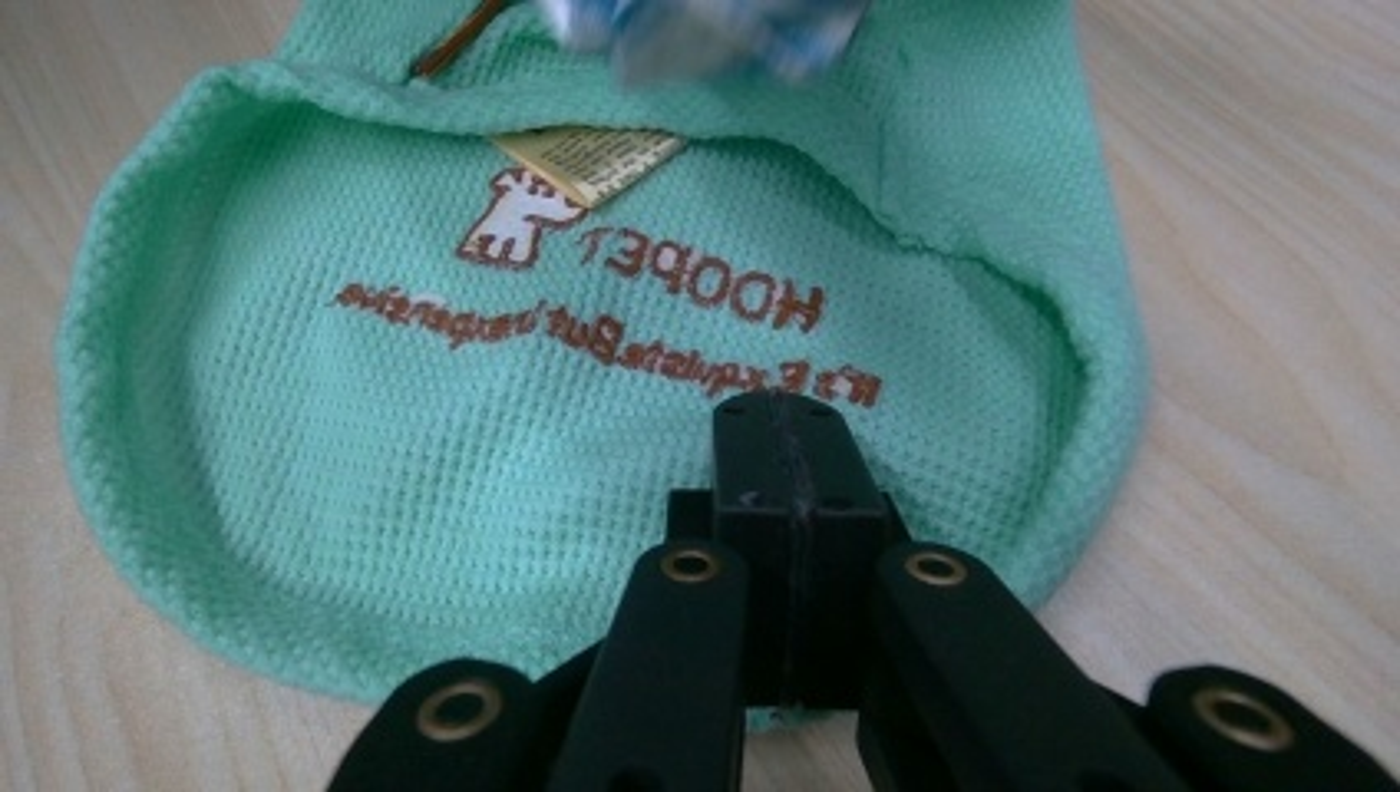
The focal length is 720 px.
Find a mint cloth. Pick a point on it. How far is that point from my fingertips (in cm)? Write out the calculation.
Where the fingertips would meet: at (755, 437), depth ≈ 11.2 cm
Mint cloth: at (404, 358), depth ≈ 10.2 cm
Forward = object depth - fingertip depth = 10.2 - 11.2 = -1.0 cm
Right of the fingertips ≈ -5.1 cm
Down from the fingertips ≈ -1.2 cm
Distance = sqrt(forward^2 + right^2 + down^2) = sqrt((-1.0)^2 + (-5.1)^2 + (-1.2)^2) = 5.3 cm
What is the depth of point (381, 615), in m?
0.09
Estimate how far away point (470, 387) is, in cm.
10.3
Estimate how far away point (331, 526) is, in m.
0.09
